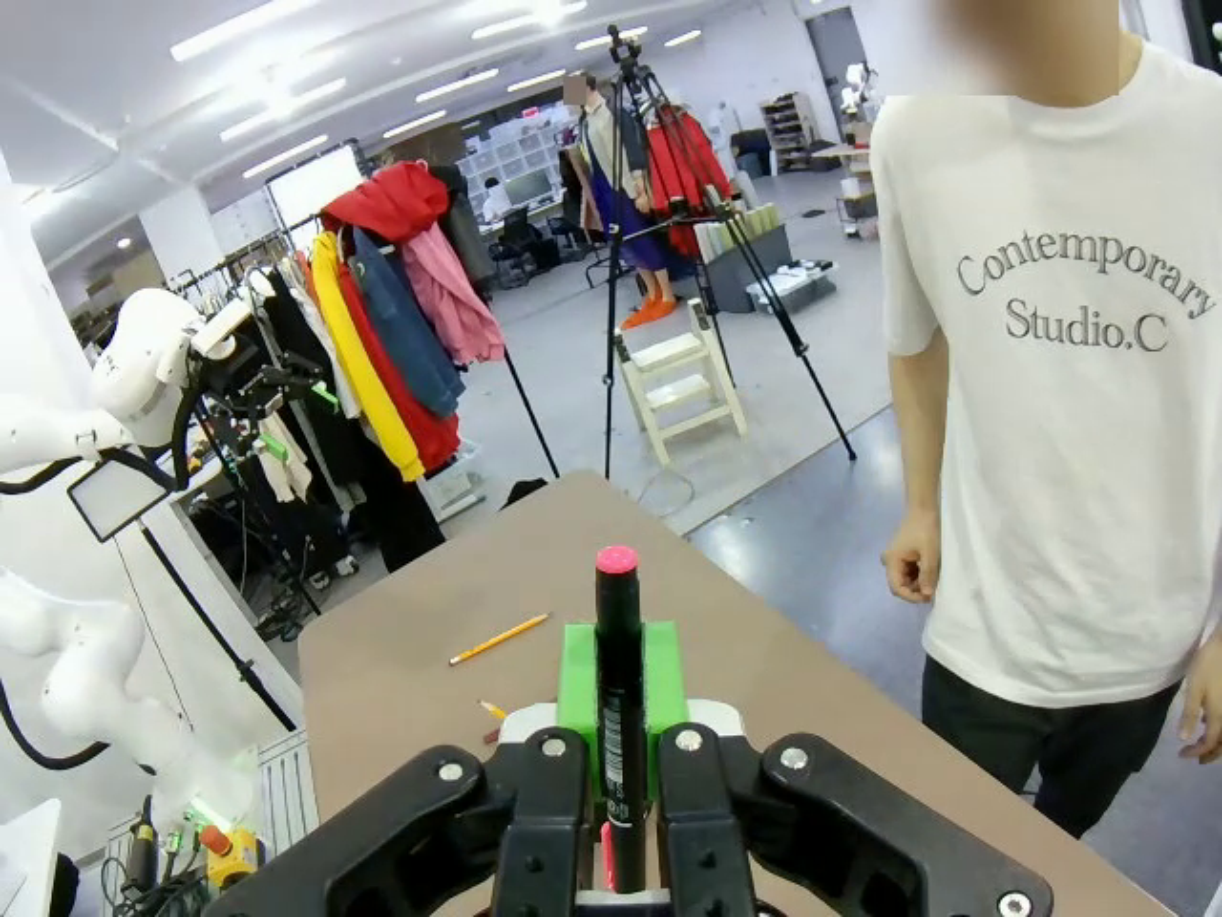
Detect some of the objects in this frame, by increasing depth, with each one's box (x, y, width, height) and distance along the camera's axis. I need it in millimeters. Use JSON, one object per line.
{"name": "white t-shirt", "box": [873, 46, 349, 661], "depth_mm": 410}
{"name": "red jacket", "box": [323, 162, 126, 83], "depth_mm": 1938}
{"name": "blue denim shirt", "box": [353, 229, 111, 189], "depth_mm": 1943}
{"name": "yellow shirt", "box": [313, 233, 113, 248], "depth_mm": 1989}
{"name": "red jacket", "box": [338, 260, 122, 212], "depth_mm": 2078}
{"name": "pink shirt", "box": [401, 224, 103, 141], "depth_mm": 2139}
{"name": "white step stool", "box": [615, 298, 132, 168], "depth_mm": 2937}
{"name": "red jacket", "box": [649, 109, 82, 105], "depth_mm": 4359}
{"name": "white t-shirt", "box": [481, 185, 33, 39], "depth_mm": 6276}

